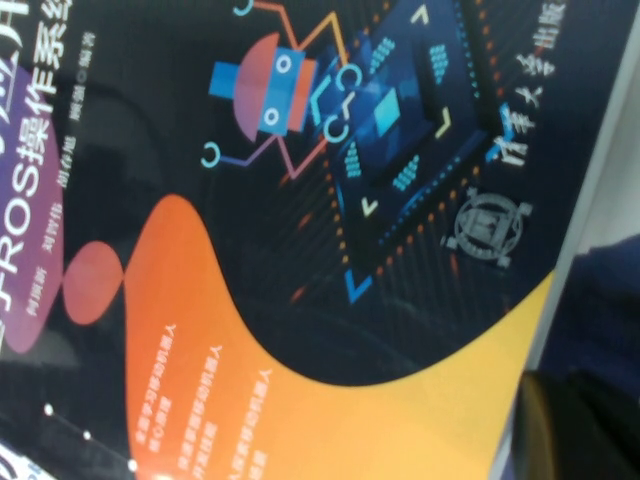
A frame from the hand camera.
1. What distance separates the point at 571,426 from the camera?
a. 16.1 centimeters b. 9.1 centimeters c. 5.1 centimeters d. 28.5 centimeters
b.
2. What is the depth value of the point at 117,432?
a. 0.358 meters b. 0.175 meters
b.
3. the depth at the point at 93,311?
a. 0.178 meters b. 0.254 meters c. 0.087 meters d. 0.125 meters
a.
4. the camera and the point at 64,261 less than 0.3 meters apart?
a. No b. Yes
b.
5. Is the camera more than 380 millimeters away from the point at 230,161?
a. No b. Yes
a.
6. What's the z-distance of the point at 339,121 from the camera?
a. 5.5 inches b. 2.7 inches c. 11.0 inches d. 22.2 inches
a.
